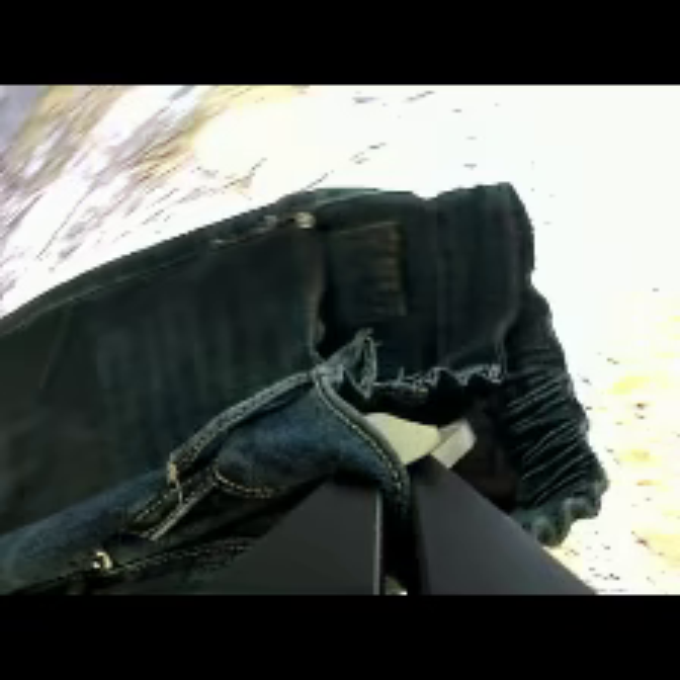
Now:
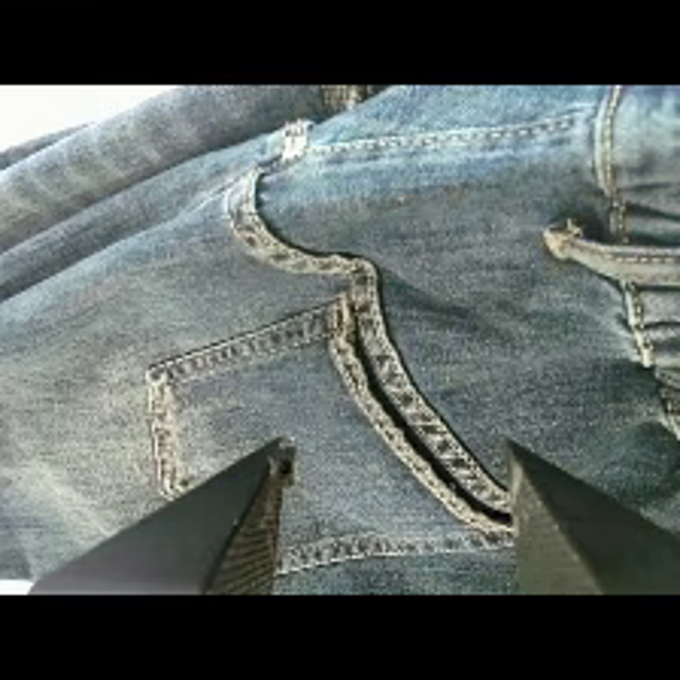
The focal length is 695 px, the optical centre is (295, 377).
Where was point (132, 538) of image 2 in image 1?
on the gripper
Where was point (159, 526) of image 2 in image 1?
on the gripper
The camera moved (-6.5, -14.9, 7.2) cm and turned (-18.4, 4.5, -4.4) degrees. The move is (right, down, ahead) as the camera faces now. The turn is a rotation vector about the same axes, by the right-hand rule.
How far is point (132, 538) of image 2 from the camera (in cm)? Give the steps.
Same point in image 1: it moves with the camera, so can't triangulate
Depth ≈ 12.1 cm
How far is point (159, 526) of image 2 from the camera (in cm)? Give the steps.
Same point in image 1: it moves with the camera, so can't triangulate
Depth ≈ 12.4 cm
